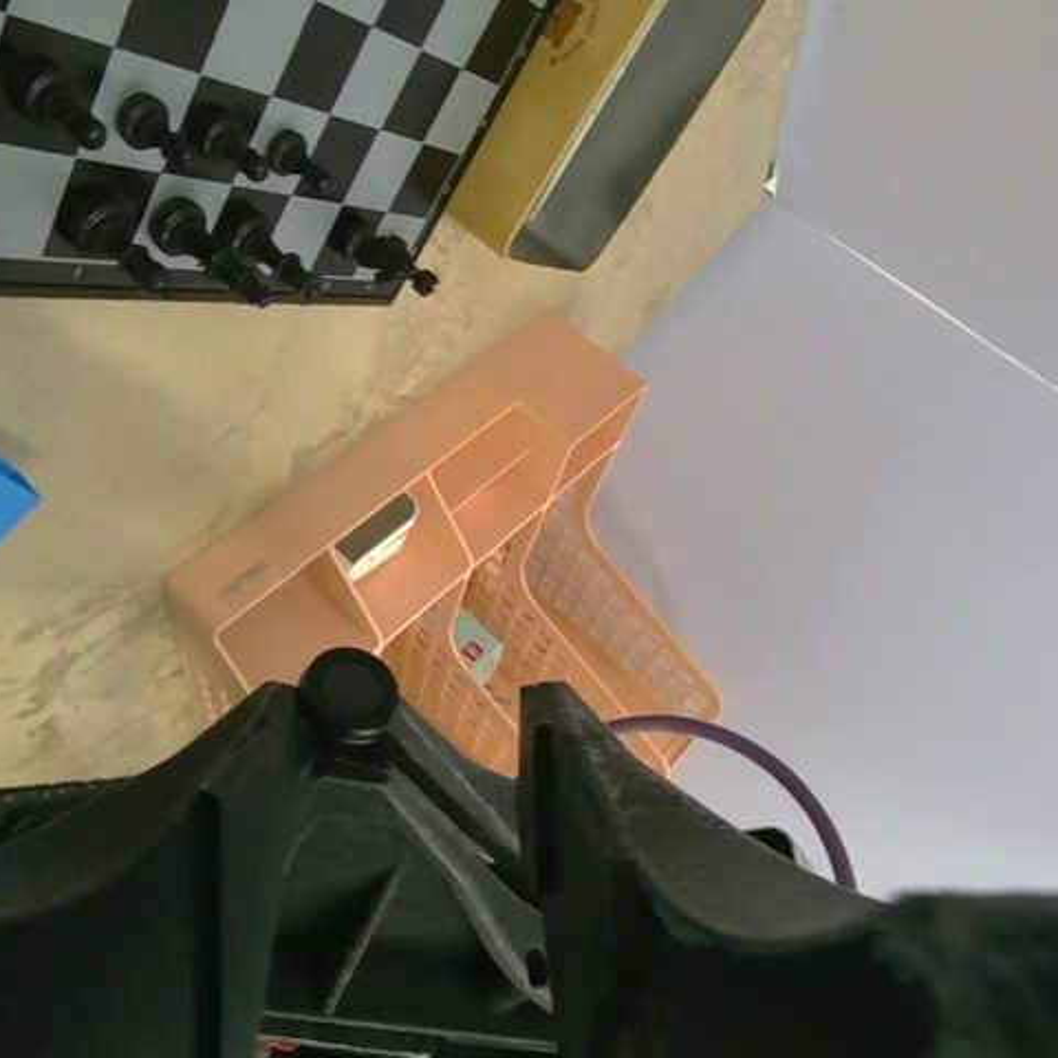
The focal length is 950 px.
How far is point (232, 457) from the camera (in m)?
0.469
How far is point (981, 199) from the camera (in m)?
0.711
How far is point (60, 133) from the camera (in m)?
0.251
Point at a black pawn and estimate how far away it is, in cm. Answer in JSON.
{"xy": [175, 225], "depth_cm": 29.5}
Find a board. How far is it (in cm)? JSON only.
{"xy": [378, 76], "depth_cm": 33.3}
